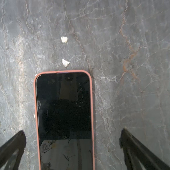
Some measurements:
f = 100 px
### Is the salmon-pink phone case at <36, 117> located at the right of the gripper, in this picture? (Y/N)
N.

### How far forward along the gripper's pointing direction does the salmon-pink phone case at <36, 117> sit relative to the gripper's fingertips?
1.2 in.

